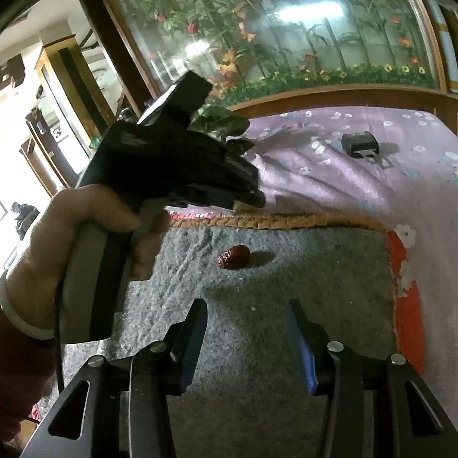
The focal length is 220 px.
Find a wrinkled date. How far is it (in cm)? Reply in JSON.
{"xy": [233, 257], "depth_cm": 18.9}
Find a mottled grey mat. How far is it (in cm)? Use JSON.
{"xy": [275, 281], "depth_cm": 16.9}
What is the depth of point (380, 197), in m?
0.189
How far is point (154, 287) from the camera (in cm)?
21.7
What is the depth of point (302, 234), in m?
0.187
